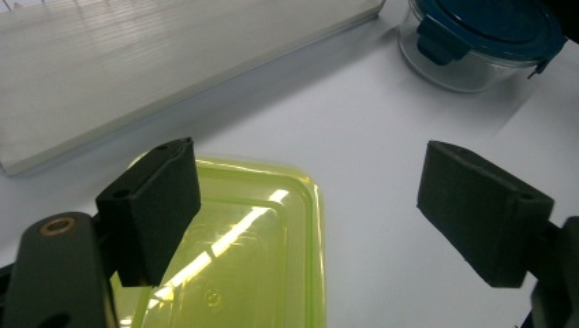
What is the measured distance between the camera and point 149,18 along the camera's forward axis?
0.28 meters

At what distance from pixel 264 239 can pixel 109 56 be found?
209mm

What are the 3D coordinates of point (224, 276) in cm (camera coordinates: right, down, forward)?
(-3.4, 5.9, 15.6)

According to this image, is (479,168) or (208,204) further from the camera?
(208,204)

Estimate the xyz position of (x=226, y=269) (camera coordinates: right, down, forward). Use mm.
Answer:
(-34, 56, 157)

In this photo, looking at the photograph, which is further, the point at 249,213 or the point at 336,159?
the point at 336,159

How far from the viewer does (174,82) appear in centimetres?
24.7

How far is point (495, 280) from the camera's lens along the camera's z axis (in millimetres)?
77

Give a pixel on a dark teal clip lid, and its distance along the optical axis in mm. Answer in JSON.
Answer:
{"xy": [478, 34], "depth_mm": 266}

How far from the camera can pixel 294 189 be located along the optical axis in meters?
0.18

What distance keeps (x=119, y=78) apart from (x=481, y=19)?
0.32 metres

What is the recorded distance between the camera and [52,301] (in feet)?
0.16

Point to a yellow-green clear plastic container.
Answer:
(260, 231)

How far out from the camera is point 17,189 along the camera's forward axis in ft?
0.65

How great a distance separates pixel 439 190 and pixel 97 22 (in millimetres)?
311

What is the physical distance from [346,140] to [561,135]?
0.827 ft

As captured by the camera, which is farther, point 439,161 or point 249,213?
point 249,213

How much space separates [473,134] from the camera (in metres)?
0.30

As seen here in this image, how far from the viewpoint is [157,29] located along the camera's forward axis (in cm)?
27.3
